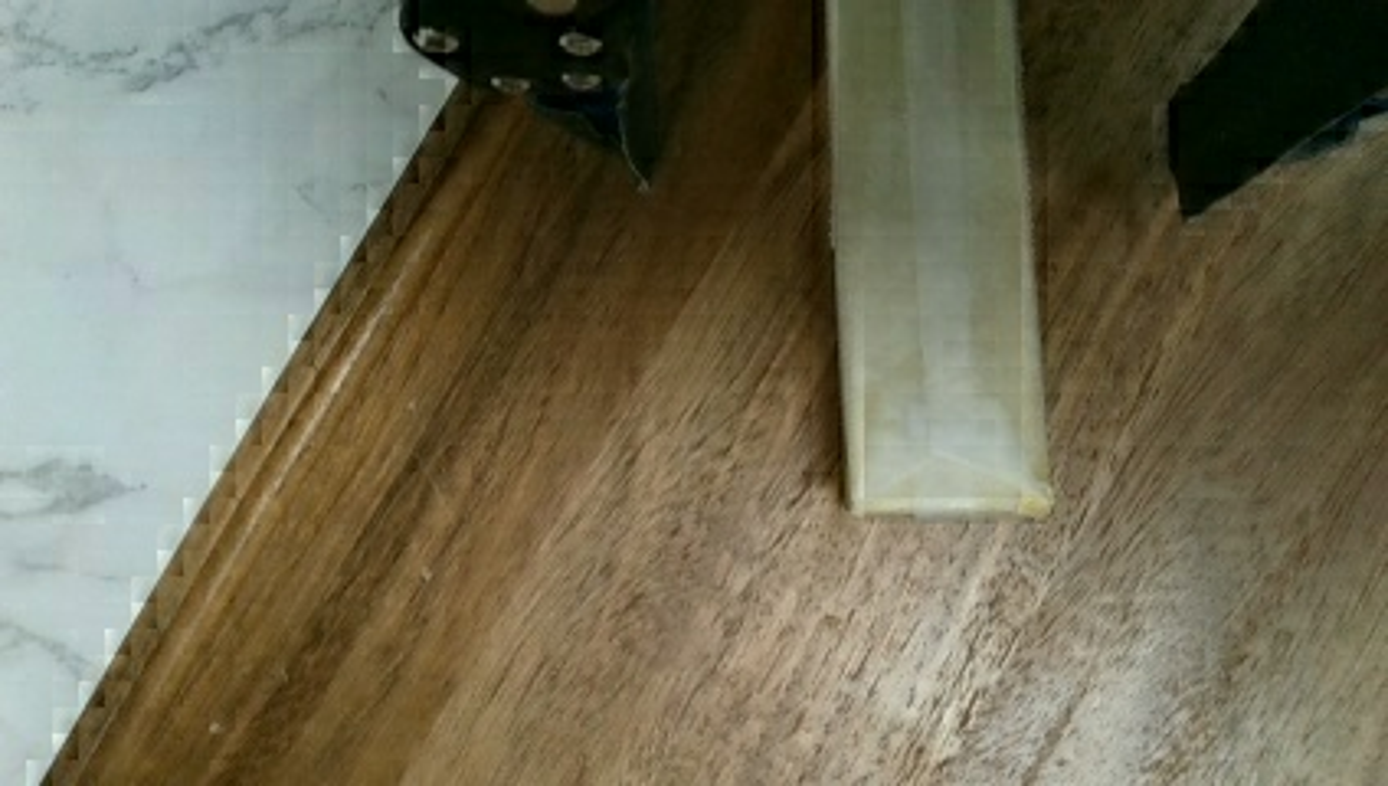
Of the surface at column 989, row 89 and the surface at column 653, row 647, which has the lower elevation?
It's the surface at column 653, row 647.

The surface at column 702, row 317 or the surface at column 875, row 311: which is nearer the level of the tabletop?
The surface at column 702, row 317 is lower.

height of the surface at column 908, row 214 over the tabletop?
Its height is 3.0 centimetres.

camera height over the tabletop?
It's 20.0 centimetres up.

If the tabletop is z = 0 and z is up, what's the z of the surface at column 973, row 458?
It's 3.2 centimetres up.

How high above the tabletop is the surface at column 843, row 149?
It's 3.0 centimetres up.

